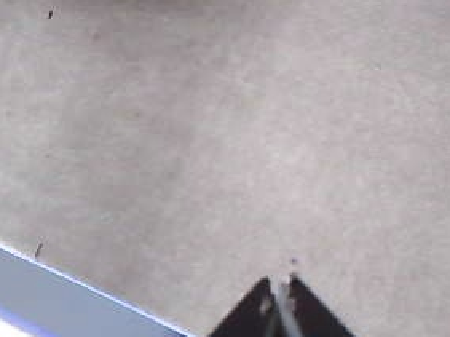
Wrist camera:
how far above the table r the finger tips 24.7 cm
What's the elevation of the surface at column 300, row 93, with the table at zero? 0.0 cm
